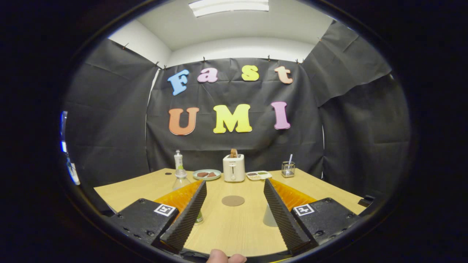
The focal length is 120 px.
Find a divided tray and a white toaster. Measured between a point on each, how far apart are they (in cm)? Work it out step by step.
Divided tray: pixel (259, 175), depth ≈ 68.5 cm
White toaster: pixel (234, 168), depth ≈ 63.6 cm
Difference in the image plane ≈ 17.2 cm
Depth difference = 68.5 - 63.6 = 4.9 cm
Distance = √(difference in the image plane² + depth difference²) = √(17.2² + 4.9²) = 17.9 cm
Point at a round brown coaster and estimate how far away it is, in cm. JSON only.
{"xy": [232, 200], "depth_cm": 40.5}
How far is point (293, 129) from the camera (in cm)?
100.0
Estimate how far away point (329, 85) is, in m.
0.734
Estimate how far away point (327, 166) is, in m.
0.831
